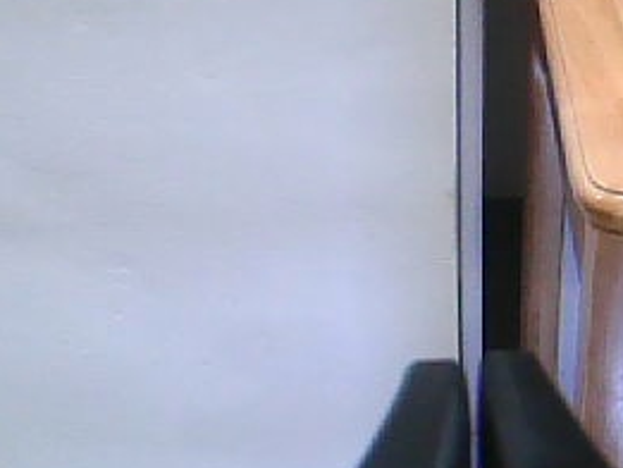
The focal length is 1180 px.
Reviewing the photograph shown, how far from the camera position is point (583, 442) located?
0.321 ft

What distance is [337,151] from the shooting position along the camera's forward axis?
857 mm

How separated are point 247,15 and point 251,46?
0.076 ft

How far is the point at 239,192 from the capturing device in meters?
0.88

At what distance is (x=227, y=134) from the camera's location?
0.86m

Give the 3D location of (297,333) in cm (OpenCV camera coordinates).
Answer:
(-1.0, 7.8, 95.0)

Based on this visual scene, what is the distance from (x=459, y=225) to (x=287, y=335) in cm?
16.8

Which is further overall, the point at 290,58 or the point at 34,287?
the point at 34,287

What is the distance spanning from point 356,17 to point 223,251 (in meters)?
0.22

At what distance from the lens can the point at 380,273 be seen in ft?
3.00

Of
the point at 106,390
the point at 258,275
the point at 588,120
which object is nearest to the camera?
the point at 588,120

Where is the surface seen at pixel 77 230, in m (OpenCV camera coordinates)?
(-0.171, -0.004, 0.913)

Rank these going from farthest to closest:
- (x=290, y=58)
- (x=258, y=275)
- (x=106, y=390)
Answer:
(x=106, y=390) → (x=258, y=275) → (x=290, y=58)

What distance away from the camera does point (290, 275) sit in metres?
0.92

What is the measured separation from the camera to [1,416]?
101.7 cm

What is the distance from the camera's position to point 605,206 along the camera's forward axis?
20.96 inches

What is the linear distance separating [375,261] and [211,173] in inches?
5.58

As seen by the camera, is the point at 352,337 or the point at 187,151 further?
the point at 352,337

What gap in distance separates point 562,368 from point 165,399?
0.41 m

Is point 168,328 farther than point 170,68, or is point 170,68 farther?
point 168,328

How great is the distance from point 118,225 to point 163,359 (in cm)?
12.7

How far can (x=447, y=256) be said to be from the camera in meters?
0.90

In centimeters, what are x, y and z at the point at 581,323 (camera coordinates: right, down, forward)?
(14.0, 4.7, 61.0)
